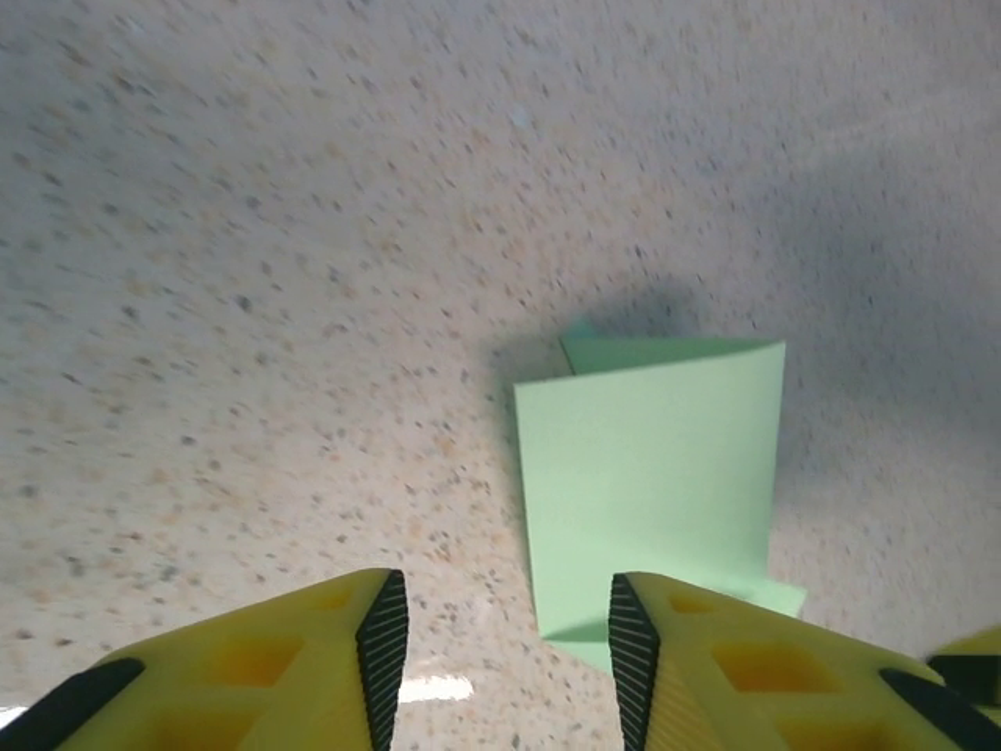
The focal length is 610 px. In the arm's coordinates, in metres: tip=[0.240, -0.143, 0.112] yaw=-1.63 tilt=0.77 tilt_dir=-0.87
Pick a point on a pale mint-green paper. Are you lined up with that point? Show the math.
Pale mint-green paper: pixel (648, 449)
Where the gripper would land if it went straight down: (309, 500)
Offset right in the image ~ 0.104 m
Offset up in the image ~ 0.012 m
Image right, in the arm's axes = (cos(yaw), sin(yaw)) = (cos(-1.63), sin(-1.63)) = (-0.059, -0.998)
Image up, in the arm's axes = (-sin(yaw), cos(yaw)) = (0.998, -0.059)
Move = offset right * image right + offset up * image up = 0.104 * (-0.059, -0.998) + 0.012 * (0.998, -0.059) = (0.006, -0.104) m
Target = tip + move = (0.240, -0.143) + (0.006, -0.104) = (0.246, -0.247) m
Distance to move = sqrt(0.006**2 + (-0.104)**2) = 0.104 m
Lined up (within 0.02 m)? 0.104 >= 0.02, so no
